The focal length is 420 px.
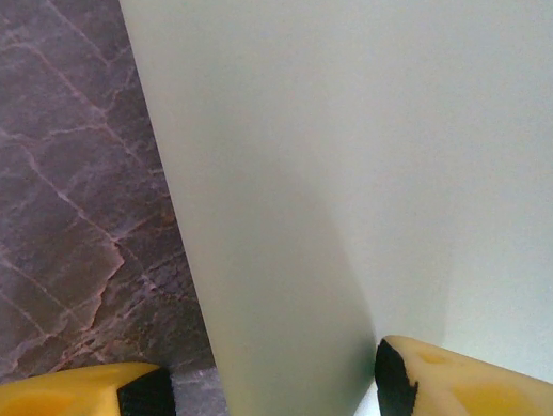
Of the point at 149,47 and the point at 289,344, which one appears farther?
the point at 289,344

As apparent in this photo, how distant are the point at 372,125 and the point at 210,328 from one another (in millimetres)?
52

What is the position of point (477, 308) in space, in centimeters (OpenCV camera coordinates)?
(4.7, 2.3, 10.1)

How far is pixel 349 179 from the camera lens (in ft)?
0.276

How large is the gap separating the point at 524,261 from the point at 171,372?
84 mm

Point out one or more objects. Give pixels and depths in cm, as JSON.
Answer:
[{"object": "paper", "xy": [367, 138], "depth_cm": 8.3}]

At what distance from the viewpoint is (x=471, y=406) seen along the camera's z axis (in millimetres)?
71

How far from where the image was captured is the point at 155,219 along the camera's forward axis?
0.079m

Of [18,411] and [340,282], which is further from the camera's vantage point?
[340,282]

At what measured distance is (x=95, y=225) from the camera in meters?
0.077

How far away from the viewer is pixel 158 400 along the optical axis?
0.087 m

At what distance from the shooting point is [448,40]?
0.081m

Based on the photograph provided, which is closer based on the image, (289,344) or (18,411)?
(18,411)

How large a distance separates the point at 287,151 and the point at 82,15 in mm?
42

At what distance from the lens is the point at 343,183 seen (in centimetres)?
8.4

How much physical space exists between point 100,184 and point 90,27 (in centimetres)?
2.7

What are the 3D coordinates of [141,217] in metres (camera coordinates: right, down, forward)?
(-0.025, 0.002, 0.078)

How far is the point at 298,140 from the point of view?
0.262ft
